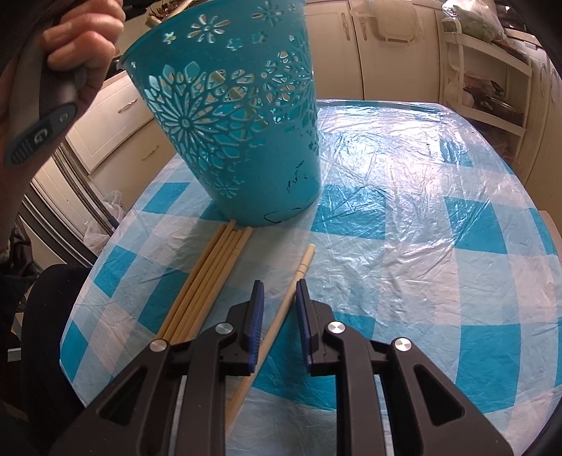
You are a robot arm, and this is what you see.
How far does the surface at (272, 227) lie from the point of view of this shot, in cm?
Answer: 17.1 cm
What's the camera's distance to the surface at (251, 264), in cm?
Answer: 15.2 cm
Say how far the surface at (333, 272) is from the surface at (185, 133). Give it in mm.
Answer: 124 mm
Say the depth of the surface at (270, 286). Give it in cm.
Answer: 13.8 cm
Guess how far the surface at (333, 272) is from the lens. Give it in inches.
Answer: 5.3 in
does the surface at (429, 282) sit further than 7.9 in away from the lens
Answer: No
